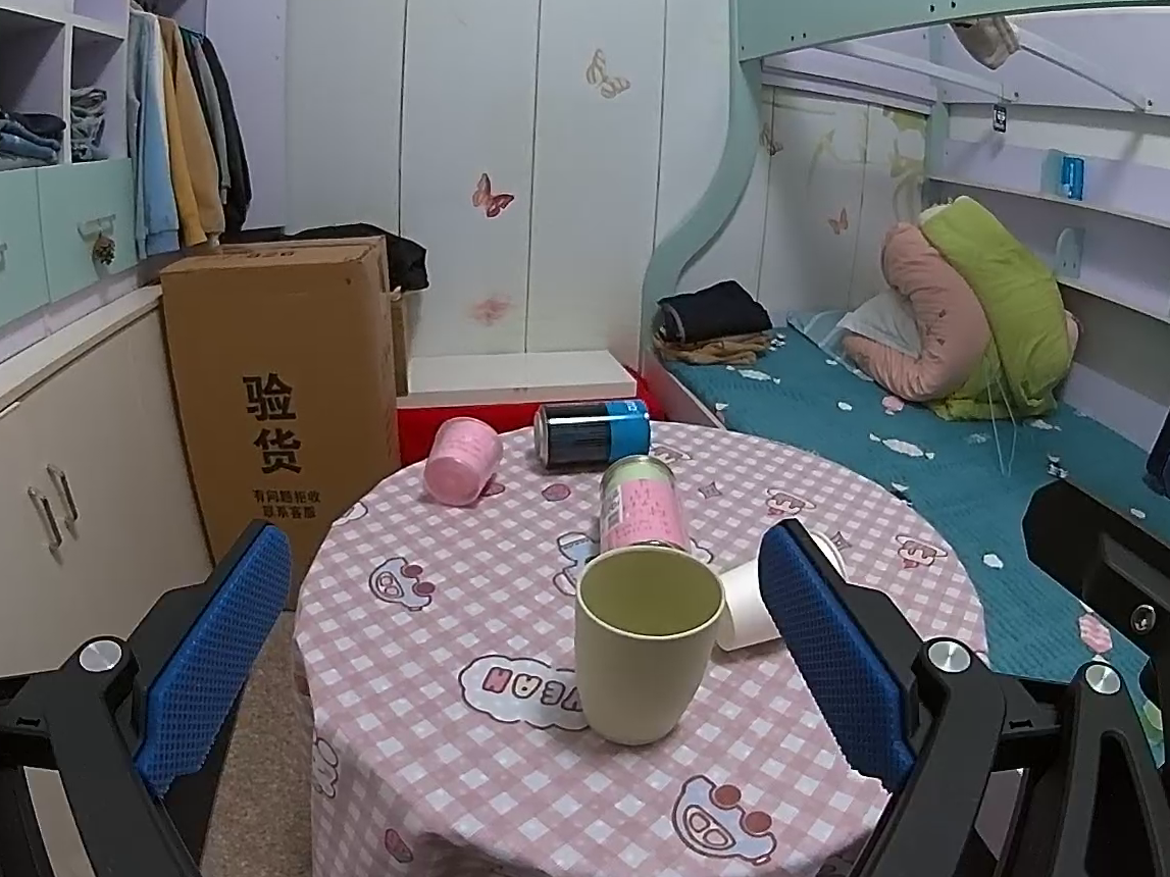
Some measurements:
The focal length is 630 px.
After turning this image a quarter turn counterclockwise, is the pale green cup located at column 642, row 643 below or above the pink cup located at column 462, row 461? Answer: above
Which half of the photo, right or left, would you crop off to keep the part of the cardboard box located at column 283, row 390? Answer: right
Counting pixel columns from the left edge, does the pink cup located at column 462, row 461 sit in a lower-numbered column than the pale green cup located at column 642, row 643? Answer: yes
